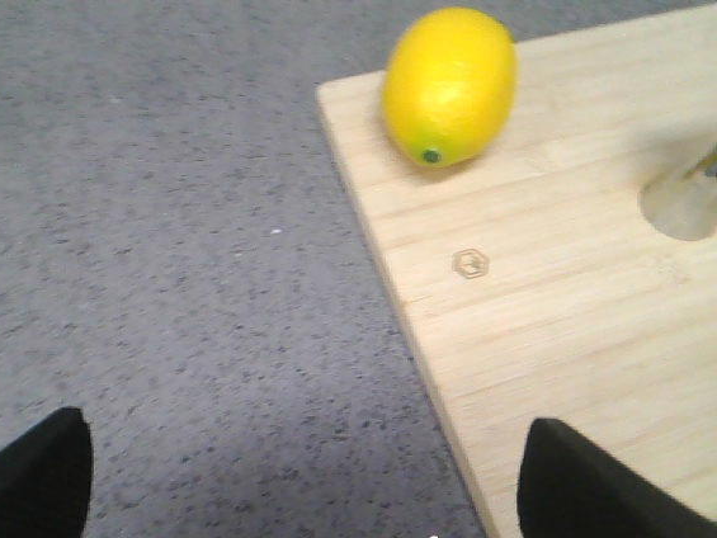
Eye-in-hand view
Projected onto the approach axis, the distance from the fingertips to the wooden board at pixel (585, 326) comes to 0.169 m.
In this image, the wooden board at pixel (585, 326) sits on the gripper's right.
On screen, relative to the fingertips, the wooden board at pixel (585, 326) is higher.
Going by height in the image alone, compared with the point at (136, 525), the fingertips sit higher.
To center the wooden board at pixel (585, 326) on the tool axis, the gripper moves 0.131 m to the right and 0.052 m down.
